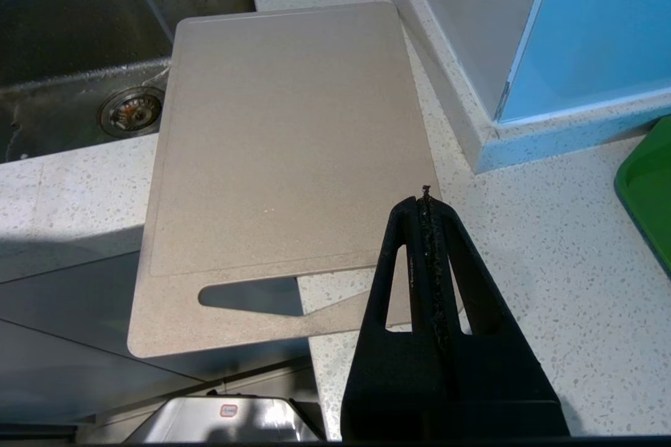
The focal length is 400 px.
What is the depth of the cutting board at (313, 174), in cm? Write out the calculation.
Real span ≈ 25.1 cm
Edges: (149, 189), (433, 164)
Span in the image = sqrt((433 - 149)^2 + (189 - 164)^2) = 285 px
Depth = focal length * real span / span in the image = 400 * 25.1 / 285 = 35.2 cm
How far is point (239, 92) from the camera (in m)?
0.39
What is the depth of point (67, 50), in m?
0.66
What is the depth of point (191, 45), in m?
0.43
